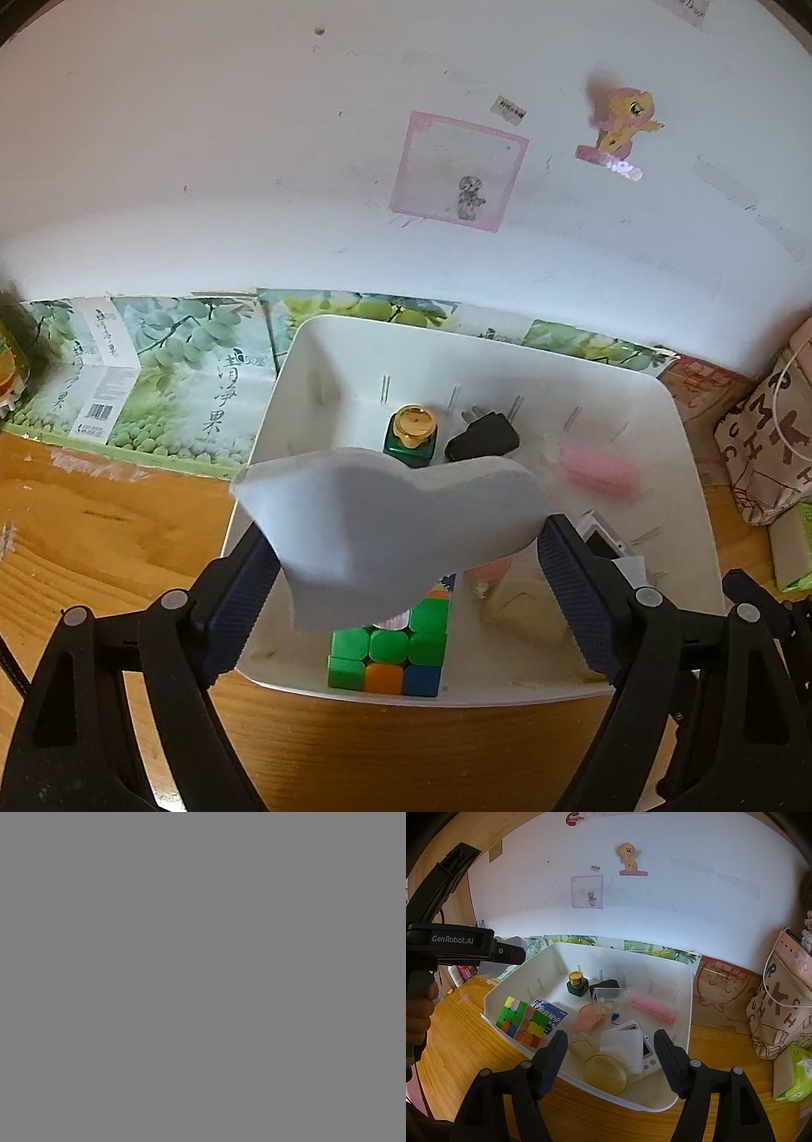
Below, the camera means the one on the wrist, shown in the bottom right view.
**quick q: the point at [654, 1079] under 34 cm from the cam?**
yes

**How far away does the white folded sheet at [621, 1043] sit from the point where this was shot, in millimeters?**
Estimated at 192 mm.

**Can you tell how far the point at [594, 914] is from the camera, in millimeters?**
Its depth is about 282 mm.

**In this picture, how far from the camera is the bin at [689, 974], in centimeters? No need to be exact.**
Its depth is about 23 cm.

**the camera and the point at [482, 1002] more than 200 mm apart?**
yes

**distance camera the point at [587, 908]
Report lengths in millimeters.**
The depth is 279 mm.

